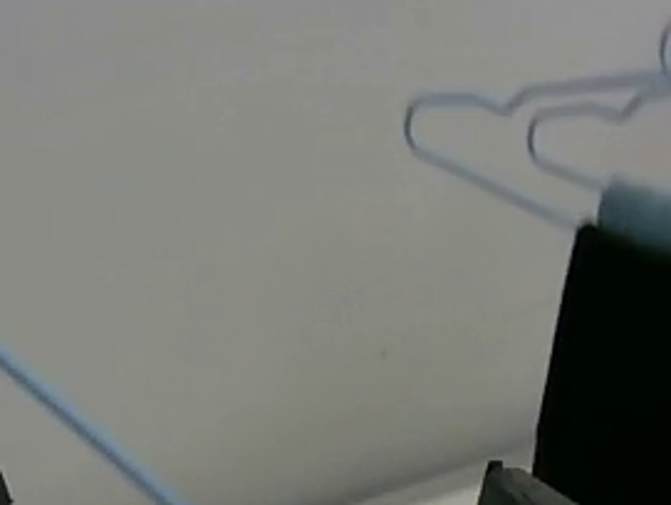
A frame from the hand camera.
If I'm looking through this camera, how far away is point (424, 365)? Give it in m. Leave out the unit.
0.965

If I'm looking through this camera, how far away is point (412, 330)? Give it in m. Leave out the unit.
0.942

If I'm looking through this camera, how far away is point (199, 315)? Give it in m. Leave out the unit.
0.836

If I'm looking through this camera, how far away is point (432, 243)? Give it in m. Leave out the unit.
0.912

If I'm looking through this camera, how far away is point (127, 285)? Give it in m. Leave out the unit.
0.797

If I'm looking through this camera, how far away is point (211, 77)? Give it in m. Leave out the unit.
0.759

